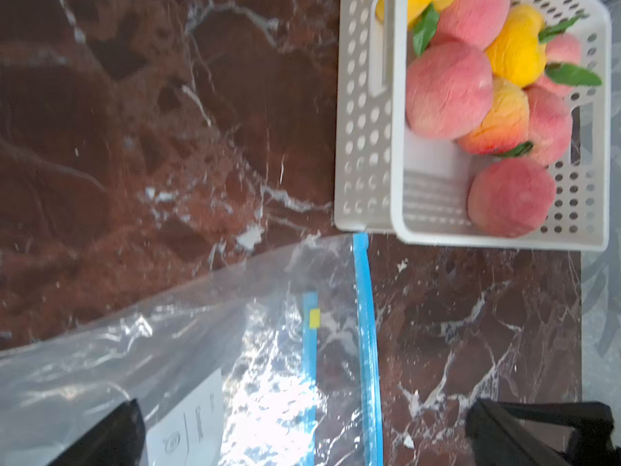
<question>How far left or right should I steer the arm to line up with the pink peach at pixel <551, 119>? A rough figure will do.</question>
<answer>For the fingers to line up with the pink peach at pixel <551, 119>, the hand should shift 254 mm right.</answer>
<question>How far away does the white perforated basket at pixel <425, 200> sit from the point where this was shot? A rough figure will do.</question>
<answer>The camera sees the white perforated basket at pixel <425, 200> at a depth of 333 mm.</answer>
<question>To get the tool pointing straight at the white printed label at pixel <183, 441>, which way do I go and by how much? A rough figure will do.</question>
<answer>The end effector points straight at the white printed label at pixel <183, 441> after shifting 80 mm left and 121 mm down.</answer>
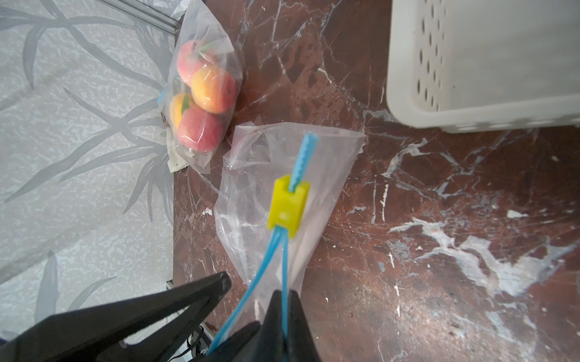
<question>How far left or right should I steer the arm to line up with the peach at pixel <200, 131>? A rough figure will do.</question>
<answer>For the fingers to line up with the peach at pixel <200, 131>, the hand should shift 138 mm left.</answer>
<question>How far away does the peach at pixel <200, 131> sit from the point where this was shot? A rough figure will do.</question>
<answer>The camera sees the peach at pixel <200, 131> at a depth of 333 mm.</answer>
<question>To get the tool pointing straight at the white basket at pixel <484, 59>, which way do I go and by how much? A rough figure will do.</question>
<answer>The end effector points straight at the white basket at pixel <484, 59> after shifting 137 mm right and 96 mm up.</answer>
